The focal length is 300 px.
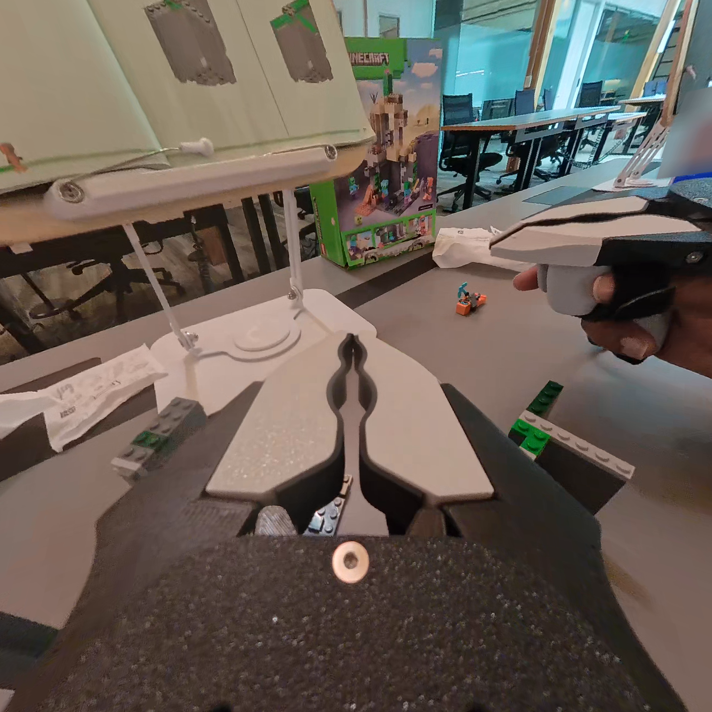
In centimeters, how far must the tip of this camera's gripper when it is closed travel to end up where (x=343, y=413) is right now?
12.4

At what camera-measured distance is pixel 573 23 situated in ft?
15.457

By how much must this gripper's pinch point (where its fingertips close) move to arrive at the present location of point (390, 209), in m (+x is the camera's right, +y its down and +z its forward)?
(0.056, -0.223, 0.330)

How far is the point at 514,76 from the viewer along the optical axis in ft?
15.342

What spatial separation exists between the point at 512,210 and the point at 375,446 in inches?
33.70

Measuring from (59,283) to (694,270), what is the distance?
347.7 centimetres

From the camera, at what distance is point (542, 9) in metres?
3.582

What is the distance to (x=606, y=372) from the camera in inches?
10.58

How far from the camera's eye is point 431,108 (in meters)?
0.435

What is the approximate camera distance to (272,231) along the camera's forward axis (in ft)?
4.651

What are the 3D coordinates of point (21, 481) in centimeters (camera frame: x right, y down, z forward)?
(-24.8, 9.3, 22.1)

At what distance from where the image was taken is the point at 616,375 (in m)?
0.266

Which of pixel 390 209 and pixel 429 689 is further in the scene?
pixel 390 209

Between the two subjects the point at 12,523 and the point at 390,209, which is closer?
the point at 12,523

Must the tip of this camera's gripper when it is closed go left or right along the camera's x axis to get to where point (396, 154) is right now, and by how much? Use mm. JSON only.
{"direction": "right", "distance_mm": 60}

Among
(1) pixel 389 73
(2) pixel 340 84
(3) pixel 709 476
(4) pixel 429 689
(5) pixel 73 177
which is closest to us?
(4) pixel 429 689

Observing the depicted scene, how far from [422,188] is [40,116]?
455 millimetres

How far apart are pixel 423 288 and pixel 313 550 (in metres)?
0.407

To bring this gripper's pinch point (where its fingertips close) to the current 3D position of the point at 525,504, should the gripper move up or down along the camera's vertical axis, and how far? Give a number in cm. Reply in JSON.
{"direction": "down", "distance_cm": 4.0}

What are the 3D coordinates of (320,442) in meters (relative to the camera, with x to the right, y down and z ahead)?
(-0.009, 0.022, 0.075)

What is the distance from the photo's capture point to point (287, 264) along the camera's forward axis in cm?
243.7

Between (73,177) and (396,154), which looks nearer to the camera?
(73,177)

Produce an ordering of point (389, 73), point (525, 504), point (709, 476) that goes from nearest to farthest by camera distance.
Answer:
point (525, 504), point (709, 476), point (389, 73)

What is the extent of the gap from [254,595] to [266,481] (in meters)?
0.022

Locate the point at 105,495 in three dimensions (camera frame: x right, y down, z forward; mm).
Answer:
(-174, 97, 208)

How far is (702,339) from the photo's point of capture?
187mm

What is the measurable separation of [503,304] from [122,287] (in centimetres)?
225.3
